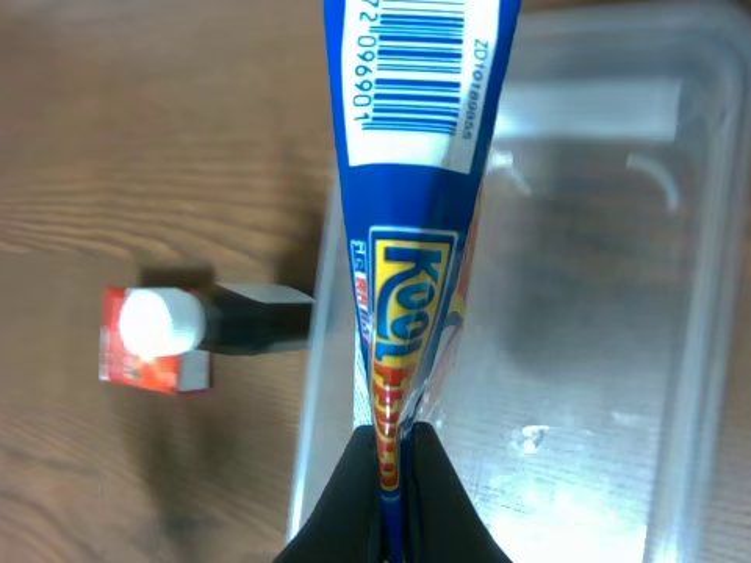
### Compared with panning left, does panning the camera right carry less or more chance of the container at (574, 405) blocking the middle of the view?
More

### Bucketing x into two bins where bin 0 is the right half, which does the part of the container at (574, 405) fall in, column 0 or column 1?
Column 0

